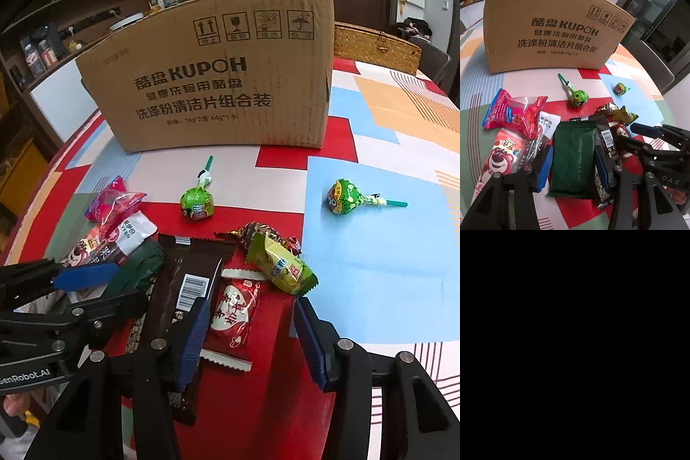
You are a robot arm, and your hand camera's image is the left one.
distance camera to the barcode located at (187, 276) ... 13.5 cm
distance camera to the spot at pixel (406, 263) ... 11.9 cm
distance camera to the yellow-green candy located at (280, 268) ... 11.3 cm
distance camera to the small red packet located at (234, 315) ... 11.2 cm
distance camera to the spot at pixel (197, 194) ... 15.5 cm
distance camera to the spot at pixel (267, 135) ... 18.6 cm
